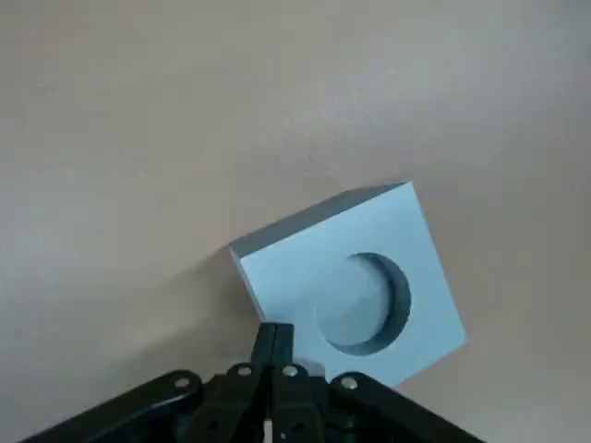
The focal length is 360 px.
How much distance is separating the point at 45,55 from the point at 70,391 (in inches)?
7.55

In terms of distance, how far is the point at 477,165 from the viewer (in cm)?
26.3

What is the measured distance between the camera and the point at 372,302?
0.182 m

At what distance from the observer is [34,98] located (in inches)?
7.68

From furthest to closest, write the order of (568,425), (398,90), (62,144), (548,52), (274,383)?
(568,425) > (548,52) > (398,90) > (62,144) > (274,383)

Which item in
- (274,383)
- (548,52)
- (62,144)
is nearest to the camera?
(274,383)

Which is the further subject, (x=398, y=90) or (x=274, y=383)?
(x=398, y=90)

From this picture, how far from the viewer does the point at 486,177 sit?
0.870ft

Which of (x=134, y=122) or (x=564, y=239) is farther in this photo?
(x=564, y=239)

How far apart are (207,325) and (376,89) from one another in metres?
0.190

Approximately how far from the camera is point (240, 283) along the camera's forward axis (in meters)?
0.229

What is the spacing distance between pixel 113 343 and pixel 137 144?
119mm

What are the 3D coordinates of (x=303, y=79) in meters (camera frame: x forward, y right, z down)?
(0.229, 0.004, -0.094)

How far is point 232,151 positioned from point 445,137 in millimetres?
151

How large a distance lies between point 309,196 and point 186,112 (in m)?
0.092

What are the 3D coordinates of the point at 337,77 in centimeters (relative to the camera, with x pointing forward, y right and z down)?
(23.4, 2.6, -9.8)

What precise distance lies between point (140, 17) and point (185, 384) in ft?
0.667

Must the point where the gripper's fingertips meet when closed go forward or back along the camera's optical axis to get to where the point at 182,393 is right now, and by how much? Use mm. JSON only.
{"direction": "back", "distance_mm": 57}

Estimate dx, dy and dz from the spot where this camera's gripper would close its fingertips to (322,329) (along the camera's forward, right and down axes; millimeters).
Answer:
(19, 21, 0)

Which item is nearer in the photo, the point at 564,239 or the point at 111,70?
the point at 111,70

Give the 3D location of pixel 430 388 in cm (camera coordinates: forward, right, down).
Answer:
(26.6, 10.0, 12.1)

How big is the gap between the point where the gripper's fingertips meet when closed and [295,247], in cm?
4.2

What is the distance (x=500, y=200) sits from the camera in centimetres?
27.0

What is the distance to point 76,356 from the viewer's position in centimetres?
20.8

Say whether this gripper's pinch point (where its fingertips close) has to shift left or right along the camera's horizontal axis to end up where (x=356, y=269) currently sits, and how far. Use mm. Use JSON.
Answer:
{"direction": "right", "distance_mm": 38}

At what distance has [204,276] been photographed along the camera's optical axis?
22.3 centimetres

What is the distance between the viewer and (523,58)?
26.6cm
